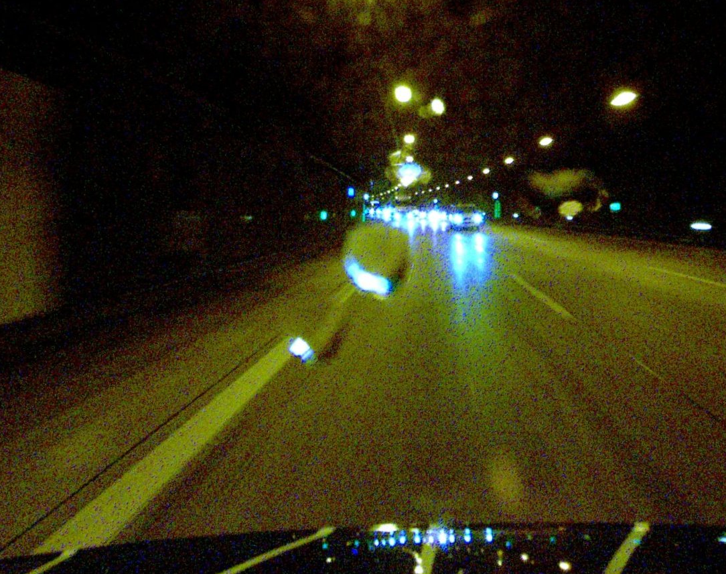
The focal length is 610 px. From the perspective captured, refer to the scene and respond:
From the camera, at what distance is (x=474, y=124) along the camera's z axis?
77.9 ft

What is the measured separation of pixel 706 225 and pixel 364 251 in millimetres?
13567

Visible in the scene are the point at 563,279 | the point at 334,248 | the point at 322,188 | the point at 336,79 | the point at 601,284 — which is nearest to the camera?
the point at 601,284

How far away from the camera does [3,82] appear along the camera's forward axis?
26.7ft

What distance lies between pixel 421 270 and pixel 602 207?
22441 mm

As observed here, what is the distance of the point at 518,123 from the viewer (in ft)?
76.5

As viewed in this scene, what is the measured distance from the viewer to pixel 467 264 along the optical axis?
1766cm

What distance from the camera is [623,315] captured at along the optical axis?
8.71 m

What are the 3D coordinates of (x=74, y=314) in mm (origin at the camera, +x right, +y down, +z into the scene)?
(-4282, 361, 10035)

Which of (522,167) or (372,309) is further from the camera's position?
(522,167)

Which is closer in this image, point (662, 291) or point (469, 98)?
point (662, 291)

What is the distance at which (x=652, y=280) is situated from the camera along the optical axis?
12.1 m

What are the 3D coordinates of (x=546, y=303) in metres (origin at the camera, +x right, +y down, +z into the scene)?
(3.23, 0.28, 10.25)

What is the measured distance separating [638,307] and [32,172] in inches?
355

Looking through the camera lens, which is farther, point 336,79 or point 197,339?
point 336,79

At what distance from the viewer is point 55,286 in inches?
373

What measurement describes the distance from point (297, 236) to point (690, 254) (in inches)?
598

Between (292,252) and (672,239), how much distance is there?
49.2ft

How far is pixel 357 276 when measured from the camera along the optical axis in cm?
1631

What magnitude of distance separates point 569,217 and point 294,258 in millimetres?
27170

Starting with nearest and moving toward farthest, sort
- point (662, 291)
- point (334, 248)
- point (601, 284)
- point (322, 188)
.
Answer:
point (662, 291) → point (601, 284) → point (334, 248) → point (322, 188)

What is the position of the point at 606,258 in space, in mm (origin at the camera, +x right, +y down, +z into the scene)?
(7452, -849, 17622)

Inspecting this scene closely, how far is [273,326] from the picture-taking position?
9.63 m
